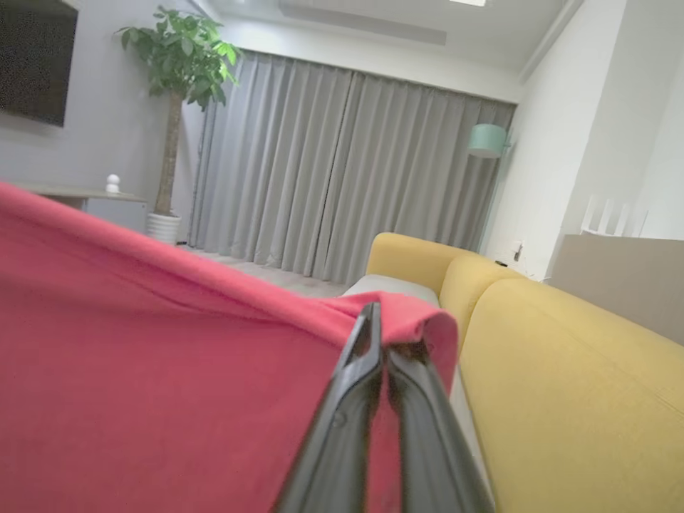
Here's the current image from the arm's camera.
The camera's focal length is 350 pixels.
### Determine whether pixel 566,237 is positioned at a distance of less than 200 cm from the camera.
yes

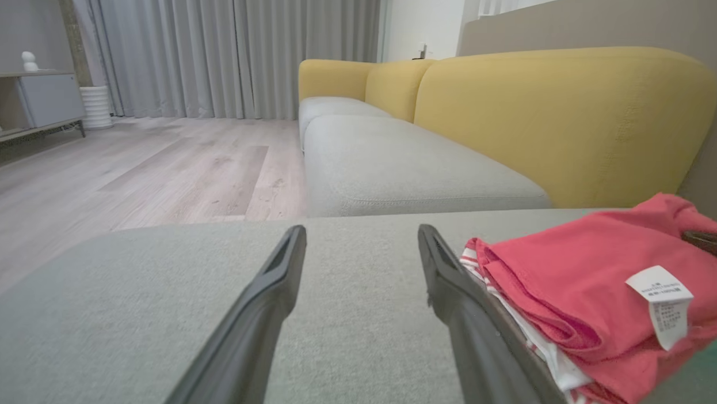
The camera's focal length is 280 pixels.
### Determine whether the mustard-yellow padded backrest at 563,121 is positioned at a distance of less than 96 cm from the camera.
yes

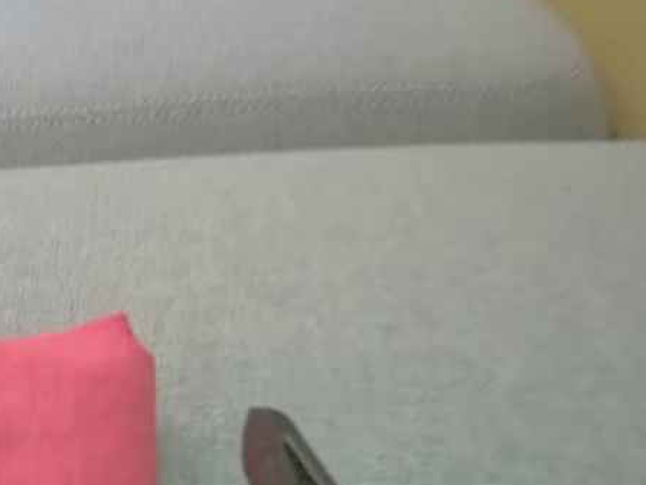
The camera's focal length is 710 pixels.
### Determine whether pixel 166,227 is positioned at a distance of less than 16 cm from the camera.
no

